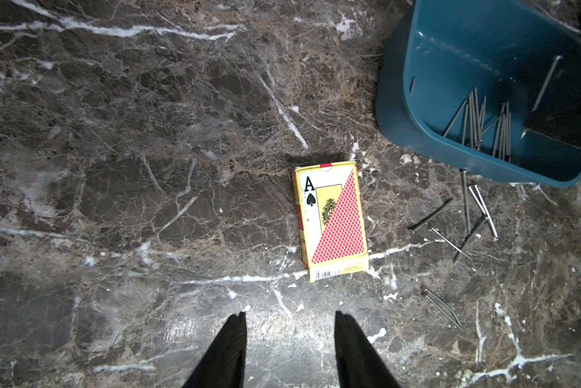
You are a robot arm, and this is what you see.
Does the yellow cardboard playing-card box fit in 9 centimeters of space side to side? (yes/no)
Yes

